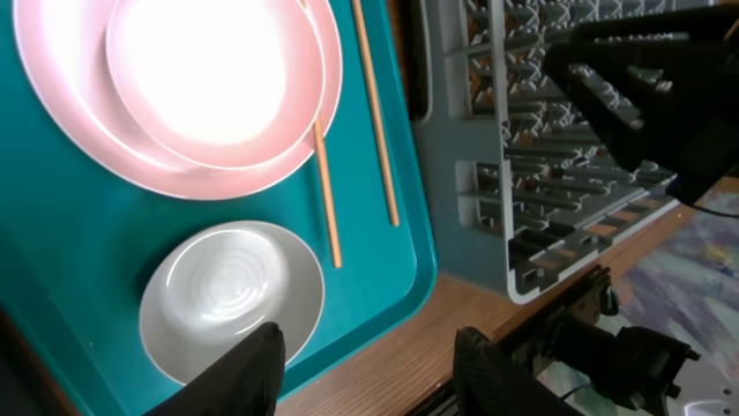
Determine whether the teal tray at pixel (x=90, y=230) is positioned to the right of the gripper in the frame. Answer yes or no.
No.
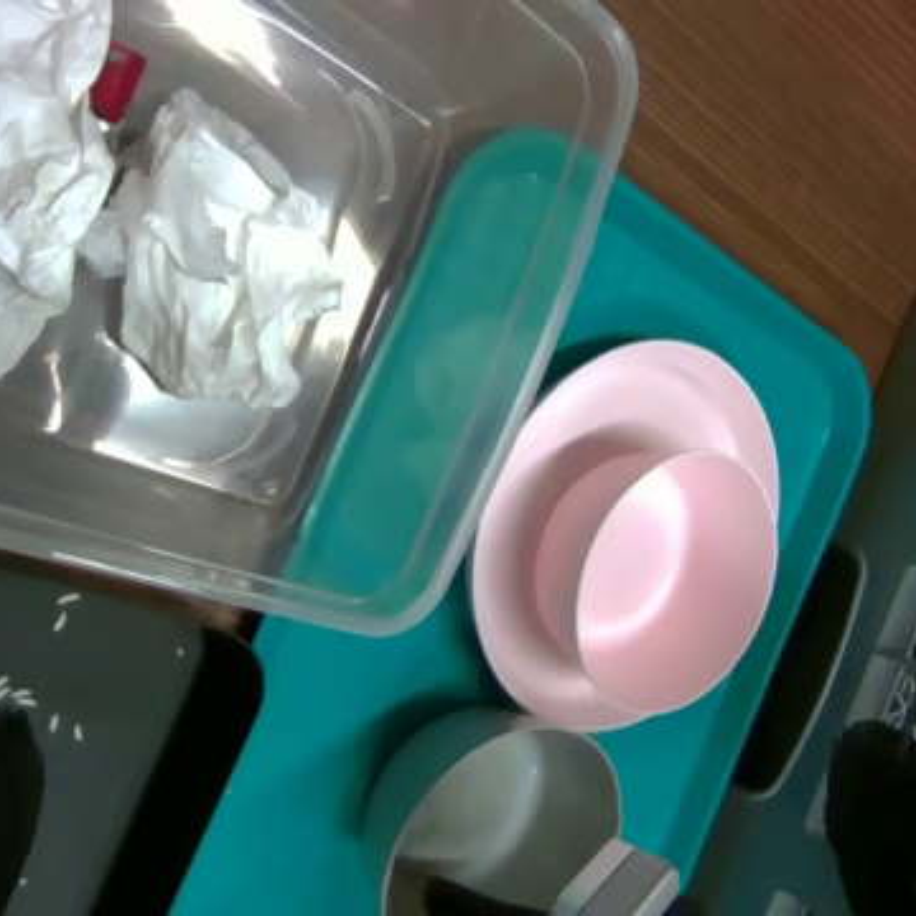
Determine whether the teal tray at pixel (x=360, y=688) is positioned to the right of the gripper in the frame. Answer yes or no.
No.
